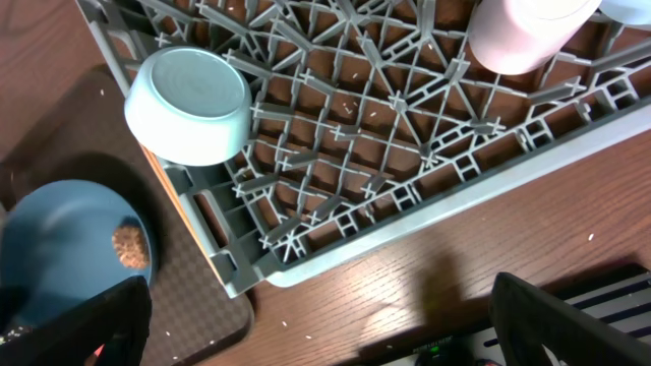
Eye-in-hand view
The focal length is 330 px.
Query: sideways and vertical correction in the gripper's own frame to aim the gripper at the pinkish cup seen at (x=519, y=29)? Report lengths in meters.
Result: Shift 0.129 m right and 0.072 m up.
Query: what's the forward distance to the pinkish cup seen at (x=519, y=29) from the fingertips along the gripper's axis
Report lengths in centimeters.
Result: Something like 16.7 cm.
